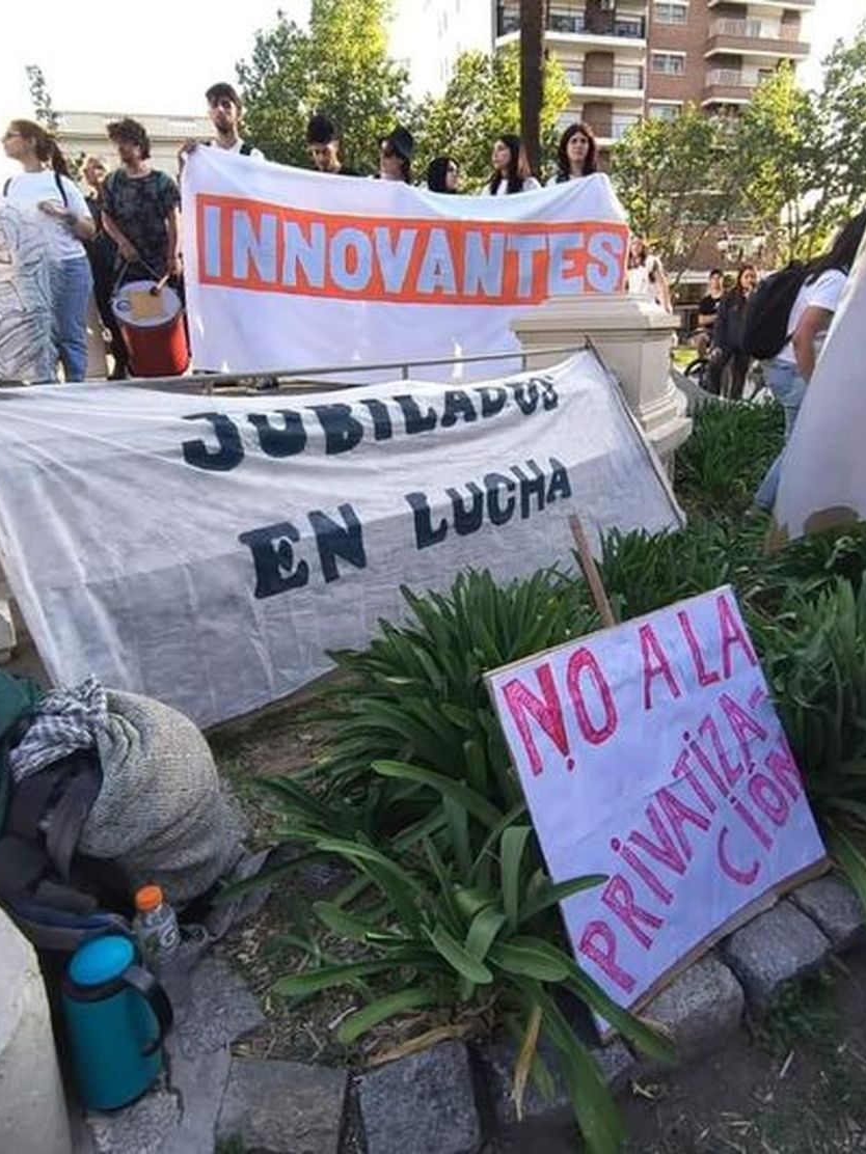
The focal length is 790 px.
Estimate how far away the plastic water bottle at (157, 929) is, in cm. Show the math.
Opposite edges: (144, 885), (167, 963)
Actual size across the view: about 17.8 cm
Apparent size = sqrt((167 - 144)^2 + (963 - 885)^2) = 81 px
Depth = focal length * actual size / apparent size = 790 * 17.8 / 81 = 173.6 cm
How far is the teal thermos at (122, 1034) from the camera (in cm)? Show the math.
Opposite edges: (99, 935), (132, 1105)
Actual size across the view: about 33.0 cm
Apparent size = sqrt((132 - 99)^2 + (1105 - 935)^2) = 173 px
Depth = focal length * actual size / apparent size = 790 * 33.0 / 173 = 150.7 cm
